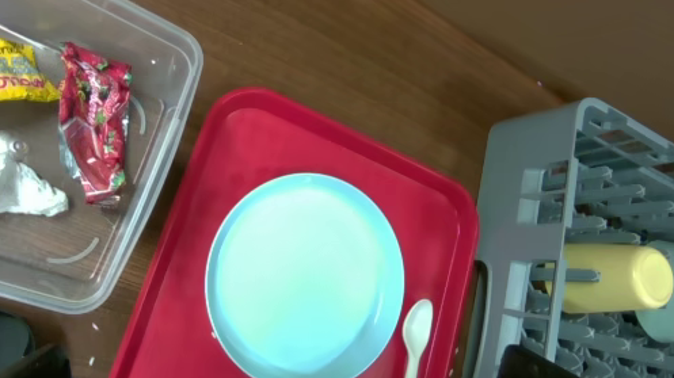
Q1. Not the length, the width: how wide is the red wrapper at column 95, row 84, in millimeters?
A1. It measures about 46mm.

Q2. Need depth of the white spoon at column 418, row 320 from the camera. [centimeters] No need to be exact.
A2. Somewhere near 42cm.

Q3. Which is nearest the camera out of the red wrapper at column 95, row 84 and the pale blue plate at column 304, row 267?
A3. The nearer one is the red wrapper.

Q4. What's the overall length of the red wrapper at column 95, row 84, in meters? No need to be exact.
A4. It's about 0.11m long.

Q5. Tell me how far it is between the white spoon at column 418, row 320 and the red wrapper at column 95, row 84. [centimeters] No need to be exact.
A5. It comes to 35cm.

